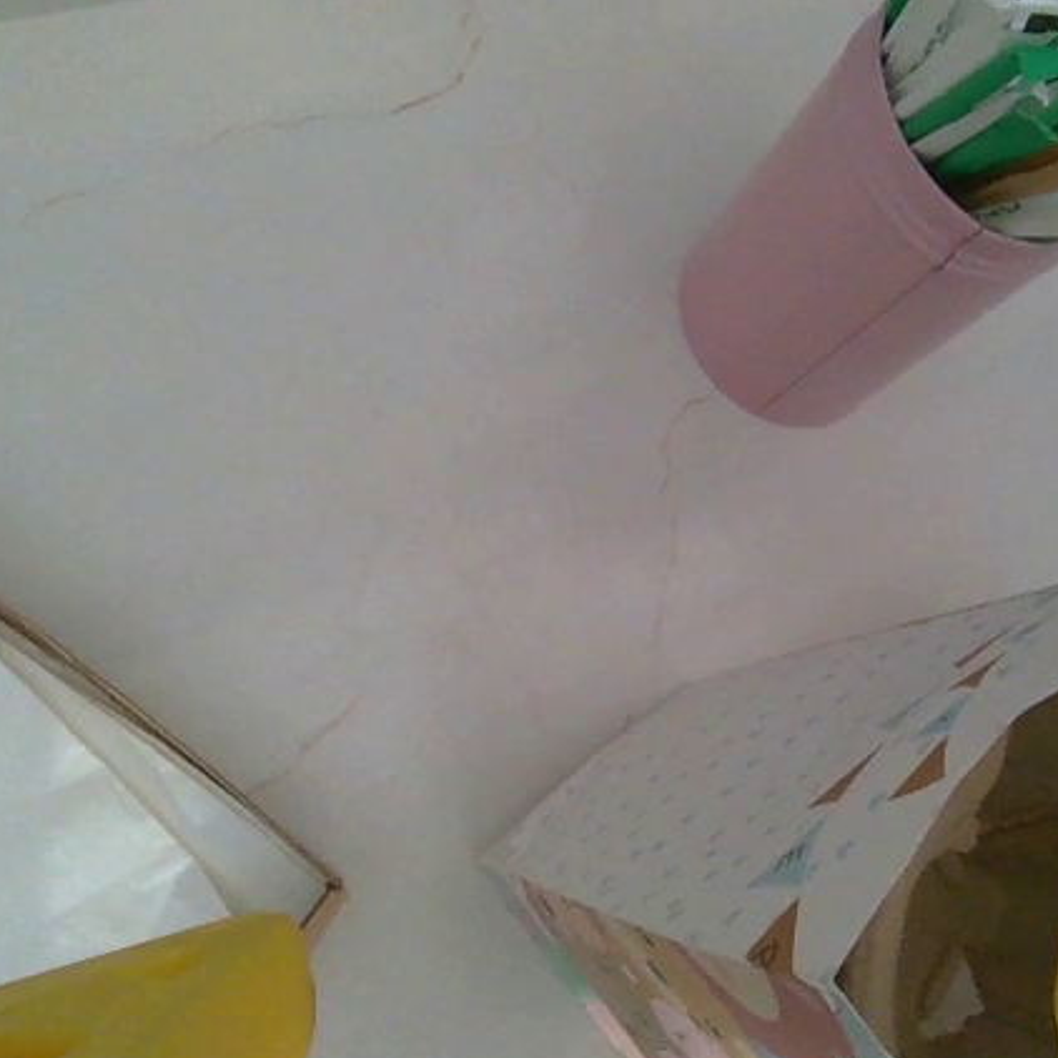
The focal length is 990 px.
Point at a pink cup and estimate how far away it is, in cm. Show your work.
Location: (843, 267)
Endpoints: (765, 159), (922, 354)
Span in the image = sqrt((922 - 765)^2 + (354 - 159)^2) = 250 px
Actual span: about 9.3 cm
Distance from the camera = focal length * actual span / span in the image = 990 * 9.3 / 250 = 36.8 cm
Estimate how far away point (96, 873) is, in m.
0.293
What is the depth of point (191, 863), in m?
0.303
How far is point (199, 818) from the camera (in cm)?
30.6
